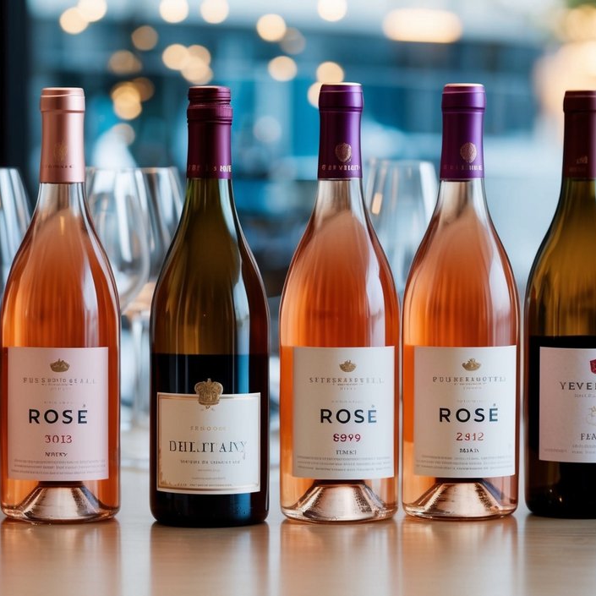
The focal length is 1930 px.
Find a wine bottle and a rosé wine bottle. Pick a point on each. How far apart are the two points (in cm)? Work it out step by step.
Wine bottle: at (207, 347), depth ≈ 134.6 cm
Rosé wine bottle: at (337, 344), depth ≈ 137.9 cm
Difference across the image ≈ 9.4 cm
Depth difference = 137.9 - 134.6 = 3.3 cm
Total distance = √(difference across the image² + depth difference²) = √(9.4² + 3.3²) = 10.0 cm
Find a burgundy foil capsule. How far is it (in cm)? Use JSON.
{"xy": [341, 131], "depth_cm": 132.0}
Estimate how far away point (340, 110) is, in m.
1.31
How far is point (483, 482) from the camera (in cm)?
134.9
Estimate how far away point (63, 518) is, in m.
1.33
